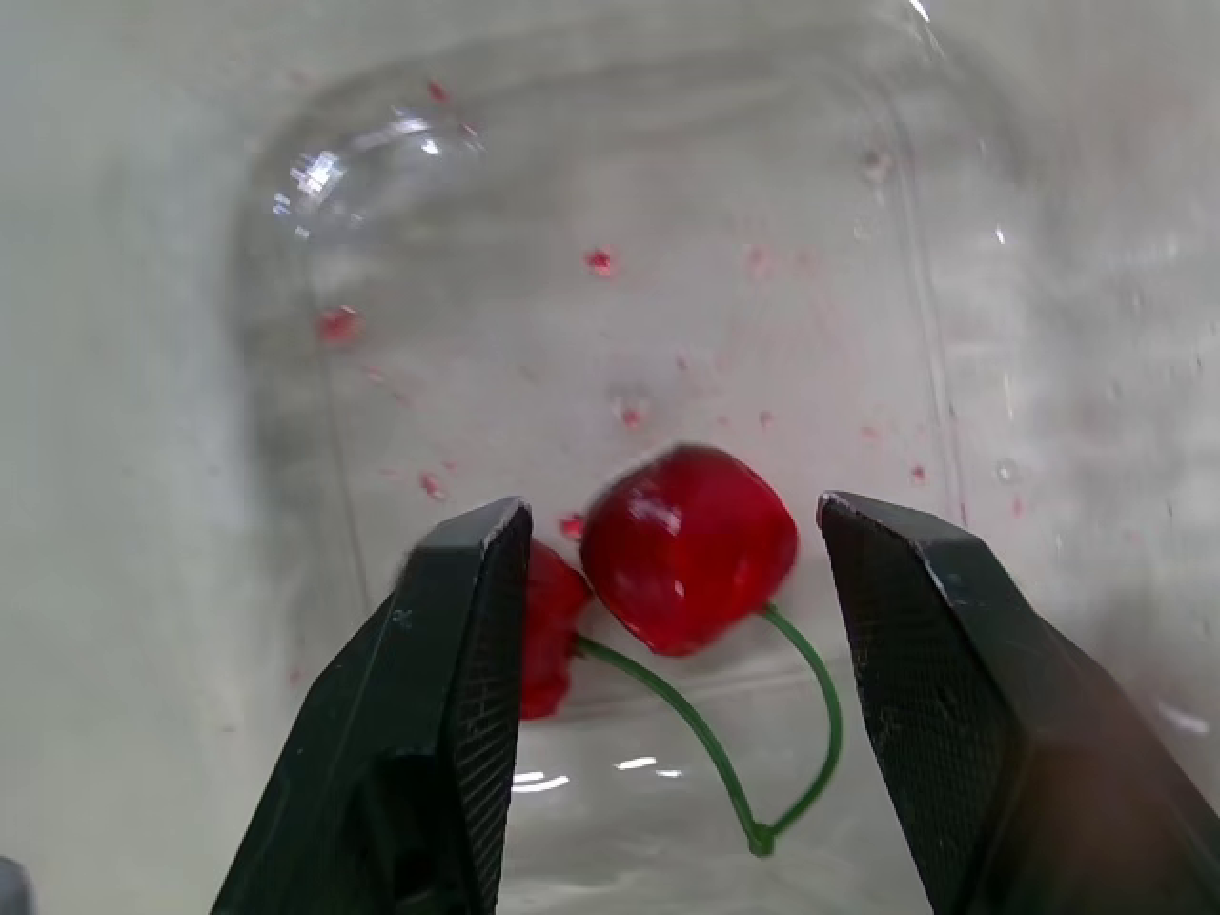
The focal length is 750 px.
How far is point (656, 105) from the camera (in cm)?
11.8
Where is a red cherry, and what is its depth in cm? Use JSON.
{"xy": [689, 548], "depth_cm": 11.6}
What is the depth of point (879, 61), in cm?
11.6
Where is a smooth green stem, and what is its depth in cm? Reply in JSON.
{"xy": [759, 837], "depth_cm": 12.0}
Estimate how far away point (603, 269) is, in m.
0.120
